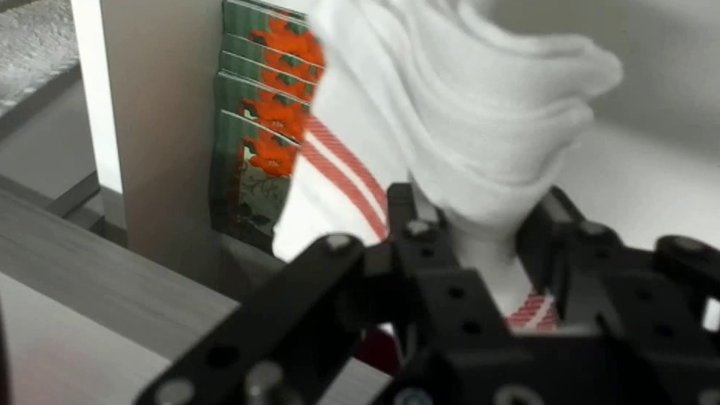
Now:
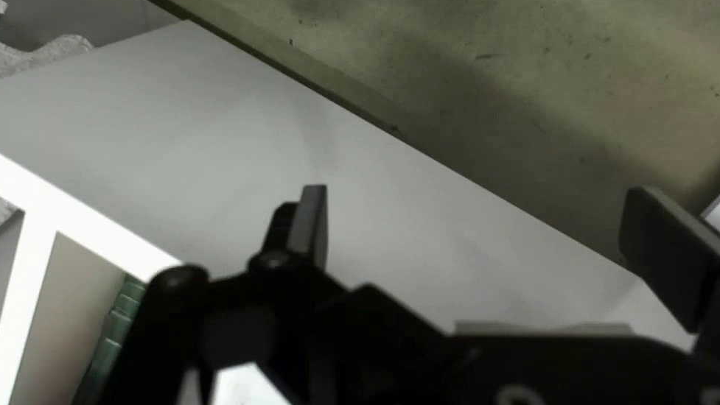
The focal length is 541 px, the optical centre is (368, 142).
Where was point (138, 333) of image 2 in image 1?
on the gripper
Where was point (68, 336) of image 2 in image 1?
[169, 74]
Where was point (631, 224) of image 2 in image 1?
on the gripper
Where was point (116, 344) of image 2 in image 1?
[234, 115]
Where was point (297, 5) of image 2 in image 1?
out of view
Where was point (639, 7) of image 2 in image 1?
out of view
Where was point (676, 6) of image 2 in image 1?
out of view
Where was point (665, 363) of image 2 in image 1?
on the gripper
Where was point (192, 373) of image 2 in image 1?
on the gripper
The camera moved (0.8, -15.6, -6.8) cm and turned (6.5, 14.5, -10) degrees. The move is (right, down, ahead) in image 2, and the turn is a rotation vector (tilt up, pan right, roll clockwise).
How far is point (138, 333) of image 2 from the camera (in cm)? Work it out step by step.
Same point in image 1: it moves with the camera, so can't triangulate
Depth by eye: about 9.3 cm
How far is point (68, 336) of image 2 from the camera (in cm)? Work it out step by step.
Same point in image 1: (169, 74)
Lens distortion: small
Corrected for the turn = (169, 74) rotated by (-6.5, -14.5, 10) degrees = (10, 80)
Disparity in y = 80 - 336 = -256 px
Pixels from centre = 80 - 142 = -62 px
Depth = (focal length * move down - pixels from centre * move ahead) / disparity = (541 * (-15.6) - (-62) * (-6.8)) / (-256) = (-8439.6 - 421.6) / (-256) = -8861.2 / (-256) = 34.6 cm
